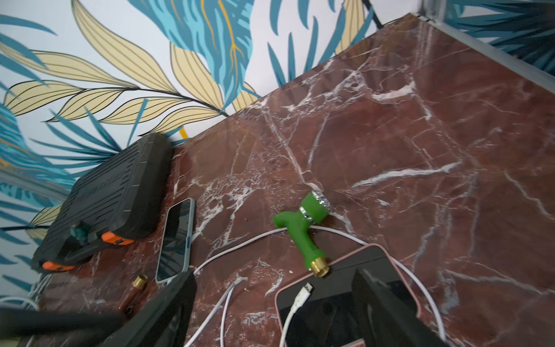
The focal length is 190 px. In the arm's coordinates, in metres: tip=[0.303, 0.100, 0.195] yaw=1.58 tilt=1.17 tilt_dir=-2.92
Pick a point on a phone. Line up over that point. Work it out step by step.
Phone: pixel (174, 257)
Going straight down, the gripper lands at: (344, 310)
Offset right in the picture: about -0.297 m
Offset up in the picture: about 0.087 m
Picture right, in the arm's axes = (cos(yaw), sin(yaw)) = (cos(1.58), sin(1.58)) = (-0.009, 1.000)
Picture up, in the arm's axes = (-sin(yaw), cos(yaw)) = (-1.000, -0.009)
Move = offset right * picture right + offset up * picture up = -0.297 * (-0.009, 1.000) + 0.087 * (-1.000, -0.009) = (-0.084, -0.298) m
Target = tip + move = (0.303, 0.100) + (-0.084, -0.298) = (0.219, -0.198) m
Distance to move = sqrt((-0.084)^2 + (-0.298)^2) = 0.310 m
Lined up before the move (within 0.02 m)? 0.310 >= 0.02, so no
